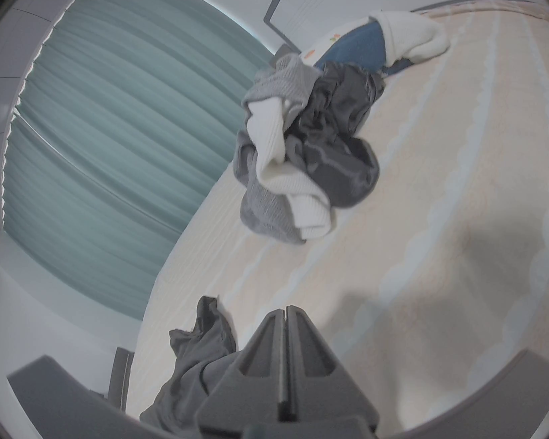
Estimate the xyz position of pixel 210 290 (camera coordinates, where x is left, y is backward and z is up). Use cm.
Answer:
(12.0, -30.0, -13.3)

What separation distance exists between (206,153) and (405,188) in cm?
144.6

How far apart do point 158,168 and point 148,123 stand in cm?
36.3

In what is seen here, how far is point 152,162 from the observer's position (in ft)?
3.930

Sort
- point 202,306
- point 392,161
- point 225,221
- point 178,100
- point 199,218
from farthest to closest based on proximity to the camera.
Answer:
point 178,100 > point 199,218 > point 225,221 > point 202,306 > point 392,161

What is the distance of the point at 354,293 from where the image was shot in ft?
0.374

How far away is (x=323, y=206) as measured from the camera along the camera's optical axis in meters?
0.163

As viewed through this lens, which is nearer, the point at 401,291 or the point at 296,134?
the point at 401,291

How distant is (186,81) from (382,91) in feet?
4.687

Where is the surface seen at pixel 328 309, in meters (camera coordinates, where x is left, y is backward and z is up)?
(-0.042, -0.122, -0.070)

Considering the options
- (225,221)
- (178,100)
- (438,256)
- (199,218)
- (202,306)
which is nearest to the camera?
(438,256)

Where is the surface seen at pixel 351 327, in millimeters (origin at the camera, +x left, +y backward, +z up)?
(-52, -102, -75)

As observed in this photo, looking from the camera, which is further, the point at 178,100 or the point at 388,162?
the point at 178,100

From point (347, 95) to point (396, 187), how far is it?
0.166 m

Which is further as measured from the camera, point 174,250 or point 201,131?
point 201,131

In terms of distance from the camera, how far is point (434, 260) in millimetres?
81

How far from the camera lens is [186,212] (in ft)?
4.839

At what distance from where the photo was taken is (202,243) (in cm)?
52.4

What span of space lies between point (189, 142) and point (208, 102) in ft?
1.125

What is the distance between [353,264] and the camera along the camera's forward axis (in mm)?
127

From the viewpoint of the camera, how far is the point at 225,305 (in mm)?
235

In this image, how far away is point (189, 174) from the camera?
4.376 ft

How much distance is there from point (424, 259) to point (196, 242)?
0.640 metres
